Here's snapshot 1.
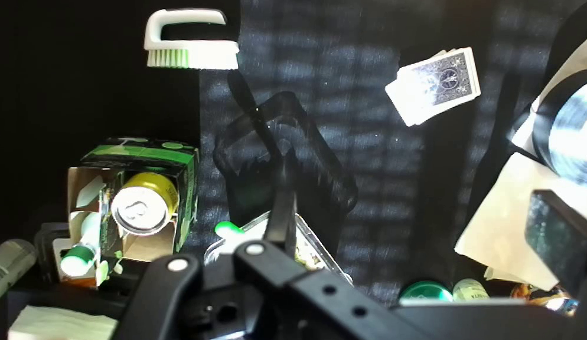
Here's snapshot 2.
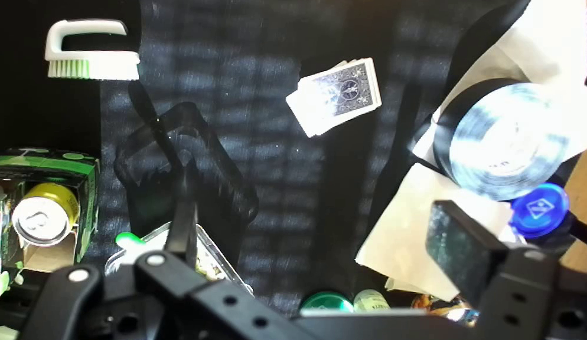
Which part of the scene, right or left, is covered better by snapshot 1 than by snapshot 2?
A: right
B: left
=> B
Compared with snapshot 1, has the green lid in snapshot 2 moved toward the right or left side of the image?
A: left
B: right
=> A
